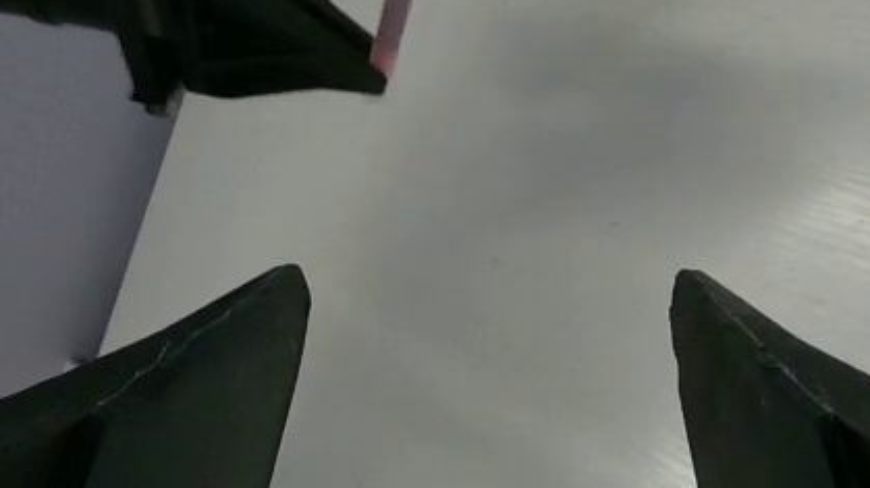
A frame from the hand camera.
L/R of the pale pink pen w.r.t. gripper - Left.
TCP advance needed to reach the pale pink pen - 7.7 inches.
